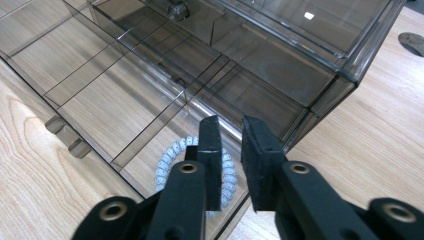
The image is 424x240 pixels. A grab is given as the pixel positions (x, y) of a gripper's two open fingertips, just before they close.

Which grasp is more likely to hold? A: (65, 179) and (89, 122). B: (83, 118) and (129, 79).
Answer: A

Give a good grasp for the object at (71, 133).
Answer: [[63, 168], [104, 136]]

